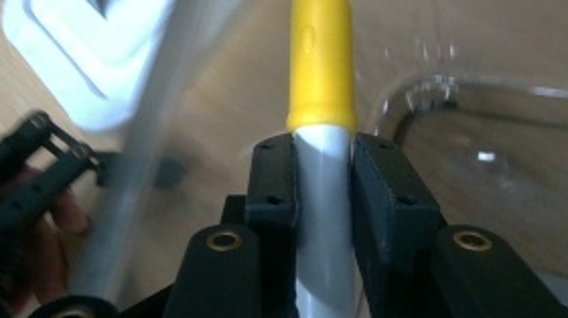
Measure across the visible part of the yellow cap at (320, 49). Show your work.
True size ≈ 1.8 cm
Edge pixels: (291, 49), (351, 49)
Apparent size = 351 - 291 = 60 px
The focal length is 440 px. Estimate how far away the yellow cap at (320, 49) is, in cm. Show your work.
Distance = focal length * true size / apparent size = 440 * 1.8 / 60 = 13.2 cm
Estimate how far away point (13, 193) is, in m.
0.179
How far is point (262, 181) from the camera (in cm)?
8.6
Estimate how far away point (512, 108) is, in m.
0.186
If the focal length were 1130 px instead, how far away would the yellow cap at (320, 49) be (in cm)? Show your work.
Distance = focal length * true size / apparent size = 1130 * 1.8 / 60 = 33.9 cm
